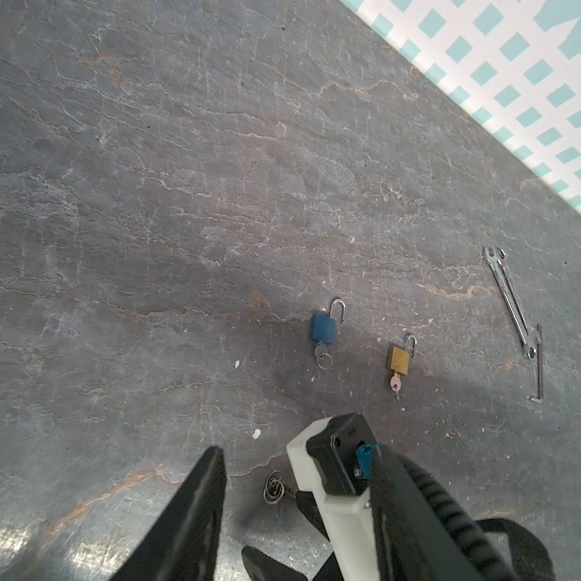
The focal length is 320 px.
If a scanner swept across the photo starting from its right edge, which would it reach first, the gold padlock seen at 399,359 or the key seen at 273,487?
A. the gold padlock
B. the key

A

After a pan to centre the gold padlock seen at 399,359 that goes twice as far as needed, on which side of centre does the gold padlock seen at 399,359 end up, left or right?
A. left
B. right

A

